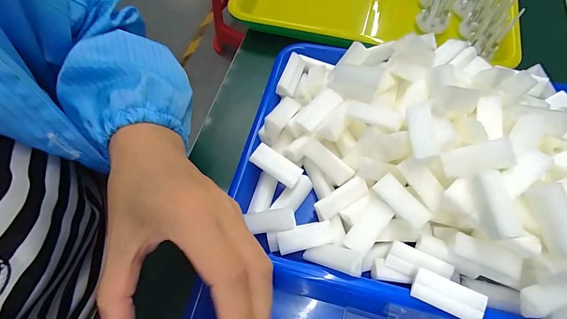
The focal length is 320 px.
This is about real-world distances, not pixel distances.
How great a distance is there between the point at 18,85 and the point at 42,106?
15 millimetres

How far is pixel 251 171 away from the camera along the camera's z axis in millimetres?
291

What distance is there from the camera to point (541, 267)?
216 millimetres

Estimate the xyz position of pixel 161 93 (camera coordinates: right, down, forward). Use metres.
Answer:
(-0.094, -0.051, 0.248)

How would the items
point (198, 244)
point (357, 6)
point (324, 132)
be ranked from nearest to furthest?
1. point (198, 244)
2. point (324, 132)
3. point (357, 6)

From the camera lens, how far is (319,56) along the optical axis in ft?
1.180

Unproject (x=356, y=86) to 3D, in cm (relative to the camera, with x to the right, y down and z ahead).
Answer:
(6.6, -6.7, 29.3)

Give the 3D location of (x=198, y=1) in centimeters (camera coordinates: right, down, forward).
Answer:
(-44.0, -81.8, 166.5)

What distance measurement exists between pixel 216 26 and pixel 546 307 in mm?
1251

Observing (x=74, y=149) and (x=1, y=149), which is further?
(x=74, y=149)

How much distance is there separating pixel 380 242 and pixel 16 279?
0.821 feet

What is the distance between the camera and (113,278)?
177 mm

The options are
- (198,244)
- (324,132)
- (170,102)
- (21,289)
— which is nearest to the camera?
(198,244)

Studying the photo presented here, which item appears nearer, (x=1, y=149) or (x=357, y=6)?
(x=1, y=149)

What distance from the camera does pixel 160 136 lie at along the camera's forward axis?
9.45 inches

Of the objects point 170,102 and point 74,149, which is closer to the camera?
point 74,149

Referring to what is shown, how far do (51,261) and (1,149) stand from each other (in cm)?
7.8

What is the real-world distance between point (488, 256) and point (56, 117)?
297 mm

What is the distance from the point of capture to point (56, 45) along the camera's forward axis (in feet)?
0.813

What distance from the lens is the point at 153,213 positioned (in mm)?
178

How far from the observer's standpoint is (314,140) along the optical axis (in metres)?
0.293

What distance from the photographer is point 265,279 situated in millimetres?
178
